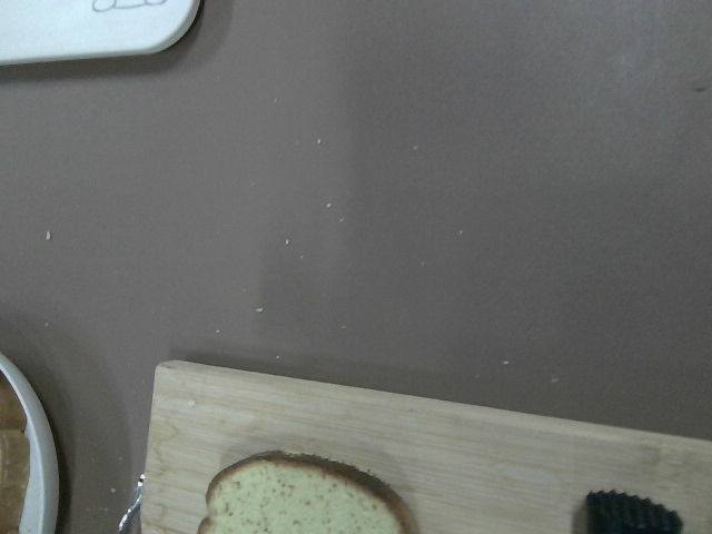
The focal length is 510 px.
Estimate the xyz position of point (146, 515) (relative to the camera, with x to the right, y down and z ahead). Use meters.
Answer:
(-0.114, 0.135, 0.278)

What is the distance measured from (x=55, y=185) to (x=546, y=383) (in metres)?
0.33

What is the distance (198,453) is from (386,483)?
0.10 meters

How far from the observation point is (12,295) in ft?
1.13

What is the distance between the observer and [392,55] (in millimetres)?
277

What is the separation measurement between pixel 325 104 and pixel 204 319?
0.14 metres

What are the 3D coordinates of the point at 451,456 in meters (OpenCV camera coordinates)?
(0.043, 0.087, 0.234)

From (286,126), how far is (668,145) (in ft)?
0.63

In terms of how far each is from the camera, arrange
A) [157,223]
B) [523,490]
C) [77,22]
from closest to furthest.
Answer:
[523,490] < [157,223] < [77,22]

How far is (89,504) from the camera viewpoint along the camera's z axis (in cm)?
31.2

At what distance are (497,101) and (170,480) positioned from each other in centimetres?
26.1

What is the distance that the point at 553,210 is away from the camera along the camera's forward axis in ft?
0.81

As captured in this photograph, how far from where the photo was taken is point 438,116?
10.49 inches

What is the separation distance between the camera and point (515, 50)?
0.26m

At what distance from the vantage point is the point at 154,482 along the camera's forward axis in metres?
0.28

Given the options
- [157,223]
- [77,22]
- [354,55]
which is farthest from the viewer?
[77,22]

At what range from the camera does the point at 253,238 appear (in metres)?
0.29

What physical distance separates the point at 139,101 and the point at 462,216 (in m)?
0.22

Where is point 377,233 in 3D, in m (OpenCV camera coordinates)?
(0.011, -0.017, 0.271)

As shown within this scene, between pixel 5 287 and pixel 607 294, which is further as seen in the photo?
pixel 5 287

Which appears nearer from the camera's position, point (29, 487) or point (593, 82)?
point (593, 82)

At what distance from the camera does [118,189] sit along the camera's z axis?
1.066ft

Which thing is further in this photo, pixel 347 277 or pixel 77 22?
pixel 77 22
